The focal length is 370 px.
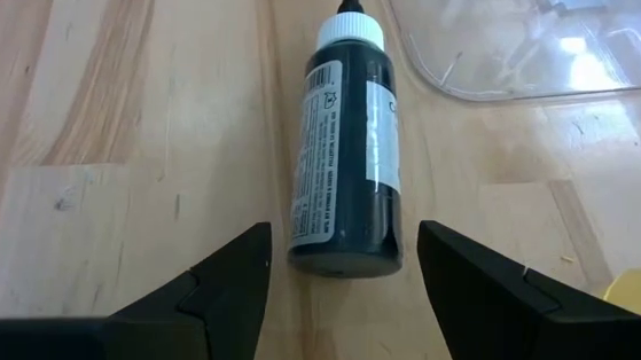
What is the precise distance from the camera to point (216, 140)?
14.4 centimetres

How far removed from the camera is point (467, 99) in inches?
6.49

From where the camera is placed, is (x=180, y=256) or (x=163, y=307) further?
(x=180, y=256)

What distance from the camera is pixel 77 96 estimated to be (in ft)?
0.477

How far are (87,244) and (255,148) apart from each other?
2.58 inches

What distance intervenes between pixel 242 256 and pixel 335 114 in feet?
0.170

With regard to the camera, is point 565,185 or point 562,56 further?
point 562,56

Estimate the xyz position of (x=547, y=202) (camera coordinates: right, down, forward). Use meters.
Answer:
(0.090, 0.009, 0.148)

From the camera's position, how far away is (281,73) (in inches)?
6.31

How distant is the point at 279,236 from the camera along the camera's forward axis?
5.16 inches

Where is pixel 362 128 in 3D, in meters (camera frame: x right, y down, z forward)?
(0.012, -0.015, 0.110)

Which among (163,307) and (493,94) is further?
(493,94)

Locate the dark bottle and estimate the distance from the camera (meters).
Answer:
(344, 156), 0.107 meters

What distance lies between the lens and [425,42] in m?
0.177

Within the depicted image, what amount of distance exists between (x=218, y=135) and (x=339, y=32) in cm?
6.0

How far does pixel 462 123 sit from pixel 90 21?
0.552ft

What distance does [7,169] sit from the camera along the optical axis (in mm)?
131

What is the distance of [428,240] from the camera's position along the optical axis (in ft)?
0.324
